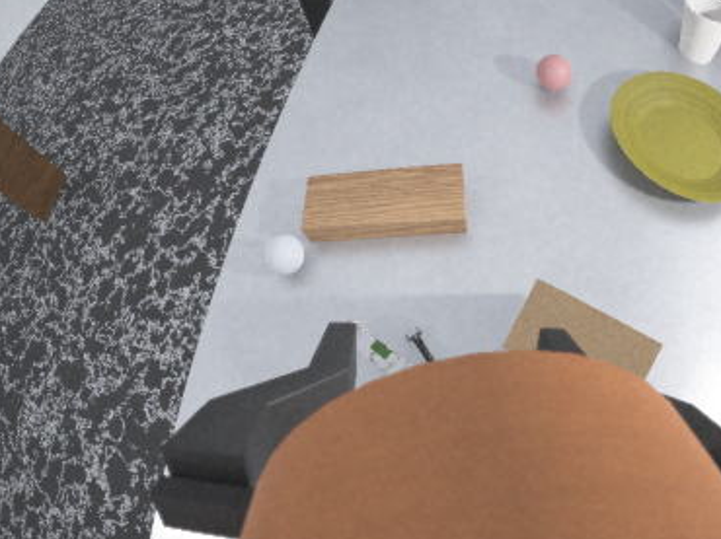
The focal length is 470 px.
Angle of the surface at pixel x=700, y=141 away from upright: 90 deg
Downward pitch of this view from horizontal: 62 deg
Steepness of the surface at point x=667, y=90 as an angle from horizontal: 29 deg
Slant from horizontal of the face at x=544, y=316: 19 deg
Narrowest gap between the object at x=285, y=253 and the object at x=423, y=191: 0.9 cm
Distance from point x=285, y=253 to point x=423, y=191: 14.4 cm
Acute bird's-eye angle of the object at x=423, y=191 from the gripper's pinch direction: 0 deg
